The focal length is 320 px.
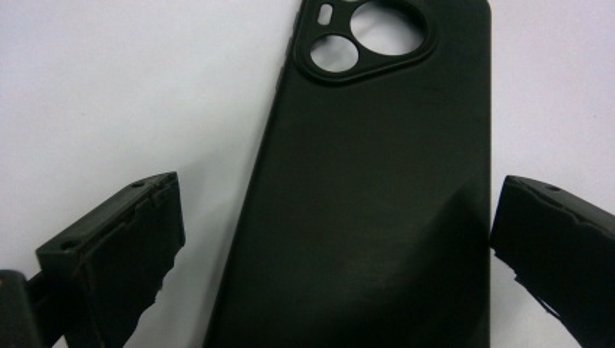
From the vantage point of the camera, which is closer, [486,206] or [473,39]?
[486,206]

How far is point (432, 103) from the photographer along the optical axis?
11.1 cm

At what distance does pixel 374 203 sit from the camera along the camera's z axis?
0.098 meters

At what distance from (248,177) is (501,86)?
0.106 m

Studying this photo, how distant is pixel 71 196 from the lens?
10.5 centimetres

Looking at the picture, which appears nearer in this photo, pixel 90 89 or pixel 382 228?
pixel 382 228

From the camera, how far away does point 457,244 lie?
0.091 metres

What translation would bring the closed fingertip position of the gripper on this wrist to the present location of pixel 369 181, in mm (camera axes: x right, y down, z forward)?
(10, -5, -13)

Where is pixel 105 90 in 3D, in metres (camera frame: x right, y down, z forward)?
(-0.078, -0.032, 0.120)

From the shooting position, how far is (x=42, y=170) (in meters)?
0.108

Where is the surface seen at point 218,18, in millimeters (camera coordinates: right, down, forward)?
(-38, -67, 133)

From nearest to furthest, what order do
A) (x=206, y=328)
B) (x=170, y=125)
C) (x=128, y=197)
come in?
(x=128, y=197), (x=206, y=328), (x=170, y=125)

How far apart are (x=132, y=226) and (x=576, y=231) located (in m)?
0.091

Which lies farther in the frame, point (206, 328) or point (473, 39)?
point (473, 39)

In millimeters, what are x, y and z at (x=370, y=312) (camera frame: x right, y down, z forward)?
(16, 34, 78)

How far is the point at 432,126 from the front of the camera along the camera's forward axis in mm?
108

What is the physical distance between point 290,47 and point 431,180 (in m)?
0.071

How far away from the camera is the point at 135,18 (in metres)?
0.132

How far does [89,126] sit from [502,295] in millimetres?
153

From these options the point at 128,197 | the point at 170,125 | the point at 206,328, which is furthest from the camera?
the point at 170,125

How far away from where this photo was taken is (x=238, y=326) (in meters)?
0.086

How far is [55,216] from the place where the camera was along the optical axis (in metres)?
0.103

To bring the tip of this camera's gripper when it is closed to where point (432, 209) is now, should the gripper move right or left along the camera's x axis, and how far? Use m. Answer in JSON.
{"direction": "right", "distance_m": 0.030}

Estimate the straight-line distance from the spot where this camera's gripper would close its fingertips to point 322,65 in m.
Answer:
0.052

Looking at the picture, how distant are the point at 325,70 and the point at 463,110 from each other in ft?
0.167

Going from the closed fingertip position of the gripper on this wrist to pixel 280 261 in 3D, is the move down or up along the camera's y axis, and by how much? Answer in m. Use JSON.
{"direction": "down", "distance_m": 0.018}

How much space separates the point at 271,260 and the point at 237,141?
4.6 cm
